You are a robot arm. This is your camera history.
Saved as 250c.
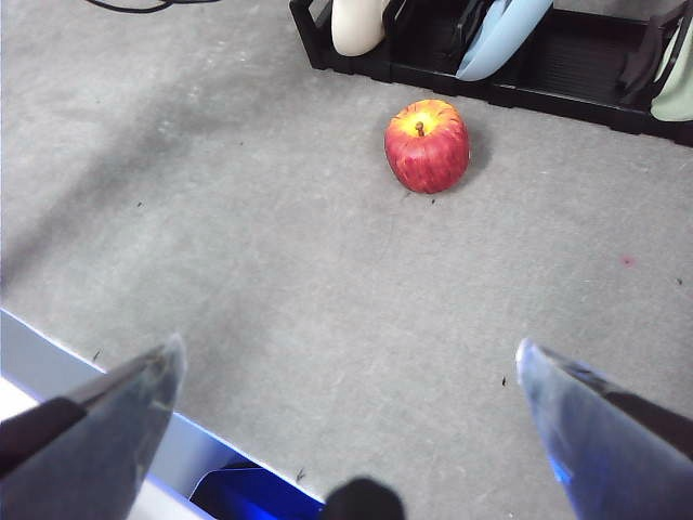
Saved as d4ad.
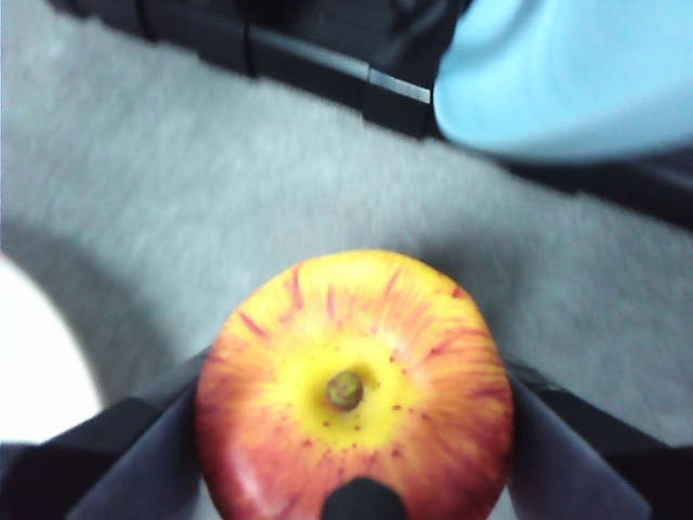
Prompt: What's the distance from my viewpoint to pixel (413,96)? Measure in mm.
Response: 161 mm.

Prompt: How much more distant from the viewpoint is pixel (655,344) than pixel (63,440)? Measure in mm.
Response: 73 mm.

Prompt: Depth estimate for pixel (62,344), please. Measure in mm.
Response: 138 mm.

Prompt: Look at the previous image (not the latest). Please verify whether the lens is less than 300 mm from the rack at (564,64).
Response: No.

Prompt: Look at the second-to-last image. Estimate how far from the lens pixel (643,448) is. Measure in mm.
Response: 87 mm.

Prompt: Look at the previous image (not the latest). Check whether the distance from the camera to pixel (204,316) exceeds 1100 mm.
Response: No.

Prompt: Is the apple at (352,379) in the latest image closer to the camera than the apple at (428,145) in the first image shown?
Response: Yes.

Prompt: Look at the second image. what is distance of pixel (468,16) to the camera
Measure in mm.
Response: 166 mm.

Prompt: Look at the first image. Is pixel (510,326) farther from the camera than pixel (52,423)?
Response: Yes.

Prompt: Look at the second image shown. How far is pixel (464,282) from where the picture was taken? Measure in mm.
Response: 163 mm.

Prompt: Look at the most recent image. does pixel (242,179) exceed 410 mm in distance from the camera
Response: No.

